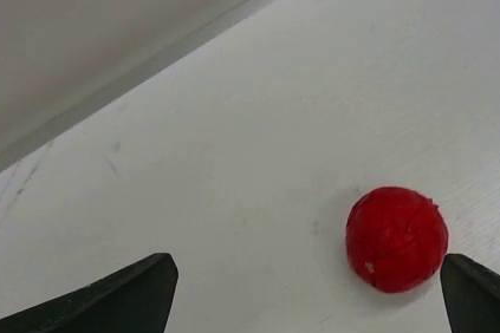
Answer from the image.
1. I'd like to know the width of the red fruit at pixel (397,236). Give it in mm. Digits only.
64
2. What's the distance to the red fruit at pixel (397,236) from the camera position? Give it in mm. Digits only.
277
